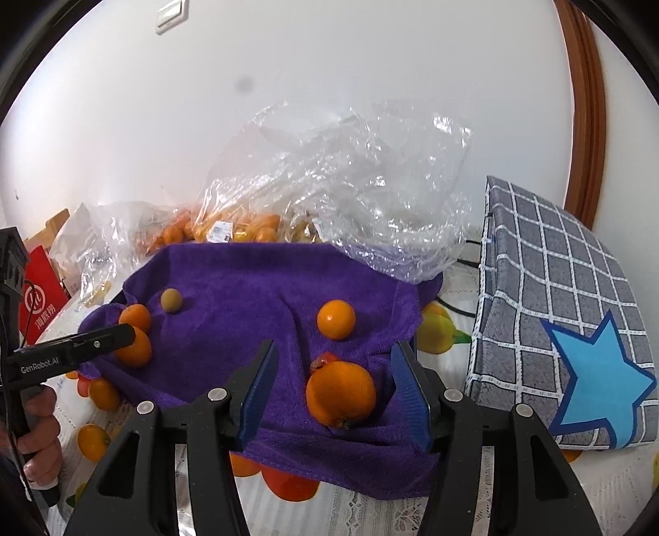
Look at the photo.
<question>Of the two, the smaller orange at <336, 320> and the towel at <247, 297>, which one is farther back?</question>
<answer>the towel</answer>
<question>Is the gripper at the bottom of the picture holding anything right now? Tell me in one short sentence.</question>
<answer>No, its jaws are open with nothing held between them.</answer>
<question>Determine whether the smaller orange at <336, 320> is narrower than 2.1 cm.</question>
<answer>no</answer>
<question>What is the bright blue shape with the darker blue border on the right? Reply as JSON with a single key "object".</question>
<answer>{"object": "star"}</answer>
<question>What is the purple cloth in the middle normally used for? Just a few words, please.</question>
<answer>Drying or wiping things</answer>
